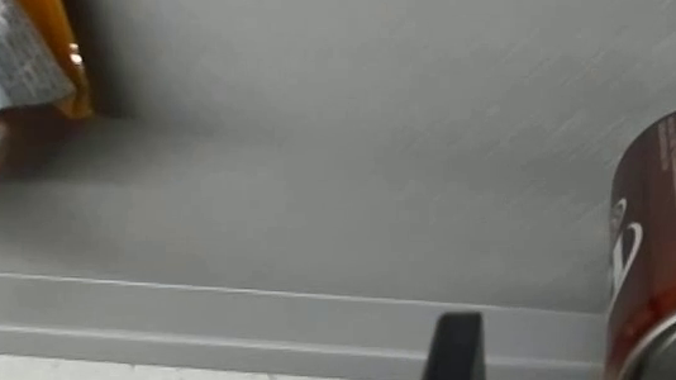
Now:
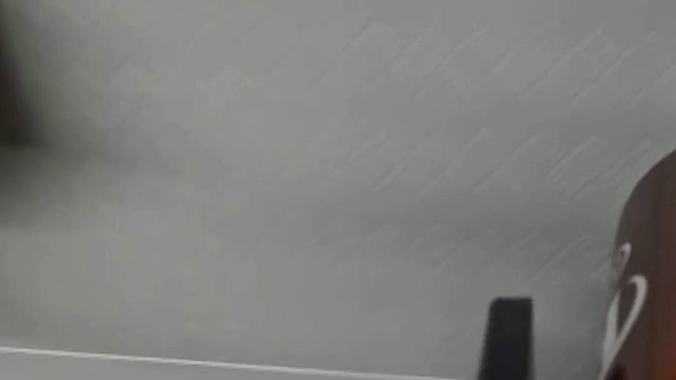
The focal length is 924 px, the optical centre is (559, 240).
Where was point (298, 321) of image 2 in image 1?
[342, 257]
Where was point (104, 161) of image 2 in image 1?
[187, 130]
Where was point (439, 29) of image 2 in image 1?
[459, 28]
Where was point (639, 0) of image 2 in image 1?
[617, 7]
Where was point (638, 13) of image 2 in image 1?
[616, 17]
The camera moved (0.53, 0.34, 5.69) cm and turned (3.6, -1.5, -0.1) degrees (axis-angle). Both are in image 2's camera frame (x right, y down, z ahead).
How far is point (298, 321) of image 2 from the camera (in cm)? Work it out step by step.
Match in image 1: (342, 257)
Lens distortion: small
Corrected for the turn = (342, 257) rotated by (-3.6, 1.5, 0.1) degrees = (367, 315)
Parallax in x = 367 - 298 = 69 px
Pixels from centre = 367 - 559 = -192 px
Depth = (focal length * move right - pixels from centre * move ahead) / parallax = (924 * 0.53 - (-192) * 5.69) / 69 = (489.72 - (-1092.48)) / 69 = 1582.2 / 69 = 22.9 cm
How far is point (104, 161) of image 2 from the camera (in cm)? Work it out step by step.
Match in image 1: (187, 130)
Lens distortion: small
Corrected for the turn = (187, 130) rotated by (-3.6, 1.5, 0.1) degrees = (217, 189)
Parallax in x = 217 - 104 = 113 px
Pixels from centre = 217 - 559 = -342 px
Depth = (focal length * move right - pixels from centre * move ahead) / parallax = (924 * 0.53 - (-342) * 5.69) / 113 = (489.72 - (-1945.98)) / 113 = 2435.7 / 113 = 21.6 cm
